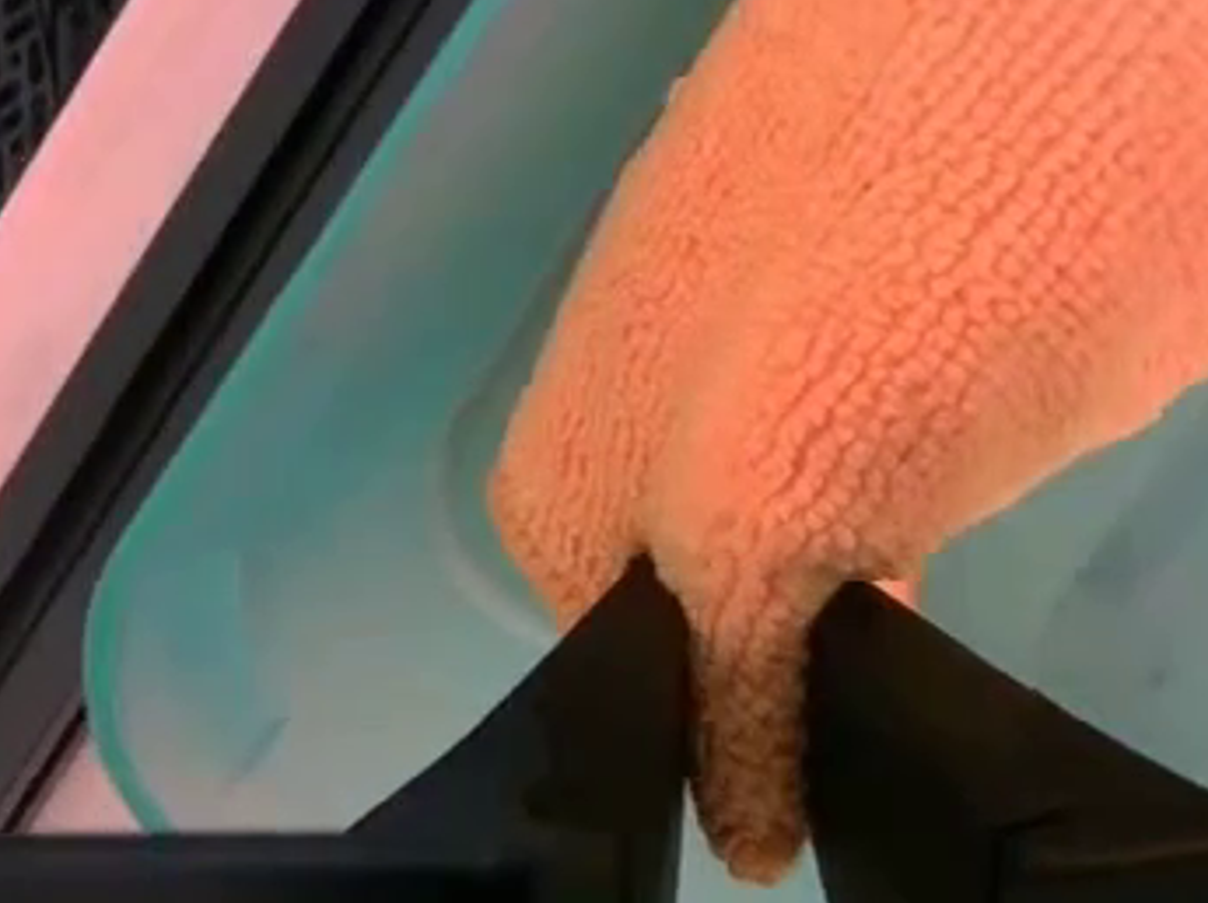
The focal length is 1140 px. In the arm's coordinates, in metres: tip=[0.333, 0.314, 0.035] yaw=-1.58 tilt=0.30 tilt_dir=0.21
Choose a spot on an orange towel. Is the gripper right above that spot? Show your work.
Orange towel: at (1160, 12)
Going straight down, the gripper lands at: (727, 608)
Offset right in the image ≈ 0.040 m
Offset up in the image ≈ 0.054 m
Image right, in the arm's axes = (cos(yaw), sin(yaw)) = (cos(-1.58), sin(-1.58)) = (-0.009, -1.000)
Image up, in the arm's axes = (-sin(yaw), cos(yaw)) = (1.000, -0.009)
Move = offset right * image right + offset up * image up = 0.040 * (-0.009, -1.000) + 0.054 * (1.000, -0.009) = (0.054, -0.040) m
Goal = tip + move = (0.333, 0.314) + (0.054, -0.040) = (0.387, 0.274) m
Length of the move = sqrt(0.054^2 + (-0.040)^2) = 0.067 m
Lined up (within 0.02 m)? 0.067 >= 0.02, so no
